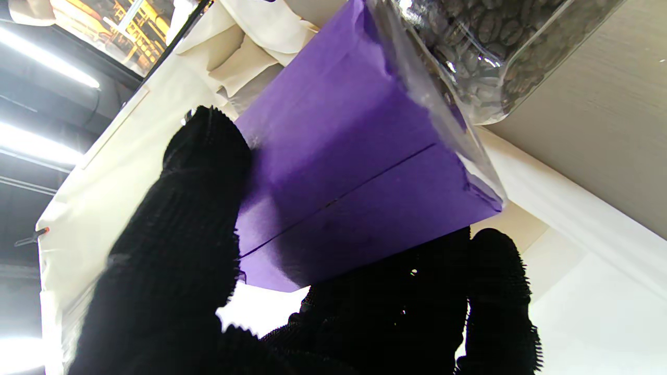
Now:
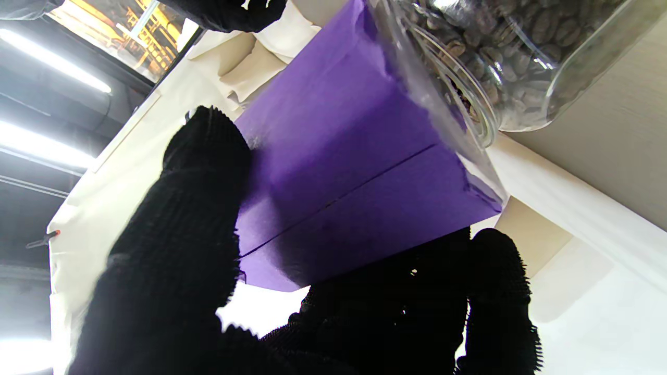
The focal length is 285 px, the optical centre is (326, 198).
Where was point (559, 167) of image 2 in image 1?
[536, 161]
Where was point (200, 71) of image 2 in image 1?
[188, 66]
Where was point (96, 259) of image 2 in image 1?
[86, 256]
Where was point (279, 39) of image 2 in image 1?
[267, 33]
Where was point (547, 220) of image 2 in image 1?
[525, 211]
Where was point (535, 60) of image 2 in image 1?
[483, 58]
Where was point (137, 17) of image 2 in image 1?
[125, 11]
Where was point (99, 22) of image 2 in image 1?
[86, 15]
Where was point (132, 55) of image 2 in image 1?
[120, 50]
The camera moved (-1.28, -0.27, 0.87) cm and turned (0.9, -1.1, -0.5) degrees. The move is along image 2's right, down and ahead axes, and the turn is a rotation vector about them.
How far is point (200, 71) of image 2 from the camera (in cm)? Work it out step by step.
In image 1: (188, 66)
Lens distortion: small
Corrected for the turn = (188, 66) rotated by (-0.9, 1.1, 0.5) degrees = (197, 71)
Shift in x = 197 - 200 = -3 px, too small to triangulate
Depth by eye ~ 95.8 cm
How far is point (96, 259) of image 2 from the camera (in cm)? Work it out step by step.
In image 1: (86, 256)
Lens distortion: small
Corrected for the turn = (86, 256) rotated by (-0.9, 1.1, 0.5) degrees = (94, 258)
Shift in x = 94 - 96 = -2 px, too small to triangulate
Depth by eye ~ 79.0 cm
